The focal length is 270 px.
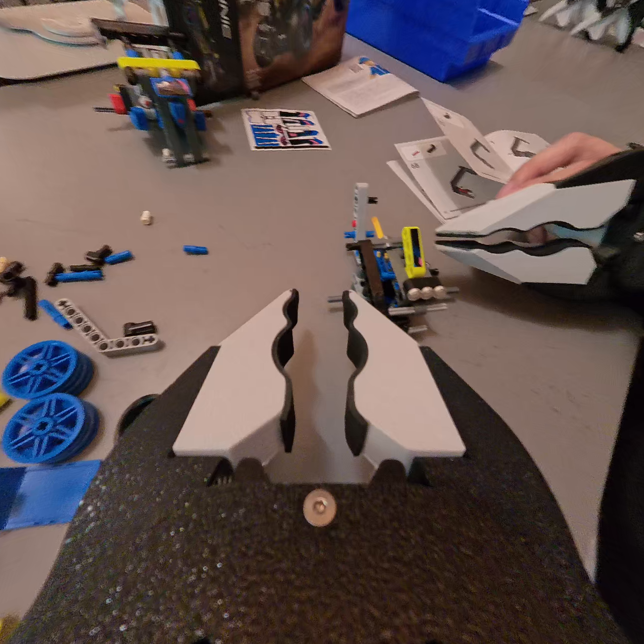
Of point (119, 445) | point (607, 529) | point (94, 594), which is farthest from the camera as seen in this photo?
point (607, 529)

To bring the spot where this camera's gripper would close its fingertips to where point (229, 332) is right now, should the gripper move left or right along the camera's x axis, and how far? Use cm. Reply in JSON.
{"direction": "left", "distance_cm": 6.0}

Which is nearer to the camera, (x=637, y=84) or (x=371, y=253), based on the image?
(x=371, y=253)

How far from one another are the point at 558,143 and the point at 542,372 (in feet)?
0.552

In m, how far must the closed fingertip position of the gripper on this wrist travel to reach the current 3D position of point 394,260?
0.058

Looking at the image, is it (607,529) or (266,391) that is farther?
(607,529)

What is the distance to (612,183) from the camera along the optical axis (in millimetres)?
152

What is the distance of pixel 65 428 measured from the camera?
0.127m

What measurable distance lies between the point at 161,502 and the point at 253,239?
0.193 meters

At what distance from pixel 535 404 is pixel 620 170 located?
0.145 metres

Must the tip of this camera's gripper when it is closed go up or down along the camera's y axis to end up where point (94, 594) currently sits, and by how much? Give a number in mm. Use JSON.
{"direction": "down", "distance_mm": 55}

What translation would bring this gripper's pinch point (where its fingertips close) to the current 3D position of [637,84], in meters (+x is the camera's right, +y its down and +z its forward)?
(0.734, -0.539, 0.476)

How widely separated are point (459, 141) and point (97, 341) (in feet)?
1.085

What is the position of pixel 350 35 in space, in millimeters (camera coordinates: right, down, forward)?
(49, -492, 465)

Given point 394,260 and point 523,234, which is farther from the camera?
point 523,234

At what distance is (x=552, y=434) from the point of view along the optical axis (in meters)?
0.174

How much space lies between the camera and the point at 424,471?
0.060m

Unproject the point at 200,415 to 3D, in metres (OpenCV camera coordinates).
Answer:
(-0.032, 0.025, 0.071)

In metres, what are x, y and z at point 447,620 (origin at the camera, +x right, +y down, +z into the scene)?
(0.018, 0.042, 0.038)

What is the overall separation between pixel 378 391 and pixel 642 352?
28.9 cm

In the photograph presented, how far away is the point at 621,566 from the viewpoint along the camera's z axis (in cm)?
14.3

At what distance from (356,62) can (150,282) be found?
1.422ft

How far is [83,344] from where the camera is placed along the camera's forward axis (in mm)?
158

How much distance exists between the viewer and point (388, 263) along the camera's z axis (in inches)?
6.98

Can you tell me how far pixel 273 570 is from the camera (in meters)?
0.043

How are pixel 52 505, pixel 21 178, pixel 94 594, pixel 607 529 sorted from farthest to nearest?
1. pixel 21 178
2. pixel 607 529
3. pixel 52 505
4. pixel 94 594

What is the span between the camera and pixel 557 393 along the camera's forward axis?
0.189 metres
